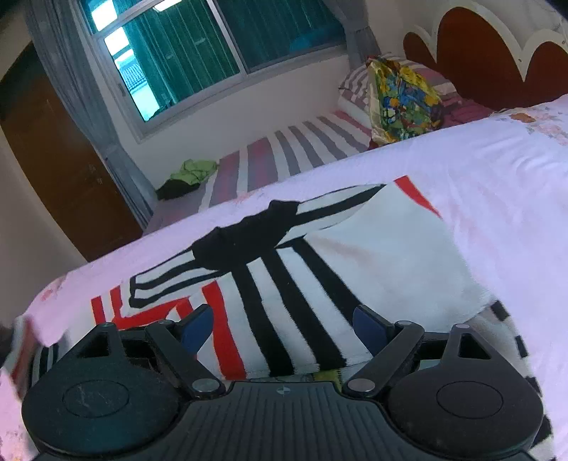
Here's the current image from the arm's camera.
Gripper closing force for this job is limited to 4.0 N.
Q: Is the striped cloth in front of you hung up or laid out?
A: It is laid out, with some wrinkles in it.
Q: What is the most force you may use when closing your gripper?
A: The closing force is limited to 4.0 N.
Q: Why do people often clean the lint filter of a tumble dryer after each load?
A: Cleaning it keeps air flowing well and lowers the risk of fire.
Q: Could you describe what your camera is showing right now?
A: I see a bed with a pale sheet and a striped white, black and red cloth spread over it, with a window and curtains behind, a brightly patterned item and a striped pillow further back, and two black gripper fingers in front.
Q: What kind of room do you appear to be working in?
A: It looks like a bedroom.
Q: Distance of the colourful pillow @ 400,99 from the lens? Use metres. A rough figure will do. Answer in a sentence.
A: Measured from the camera, the colourful pillow @ 400,99 is 1.0 m away.
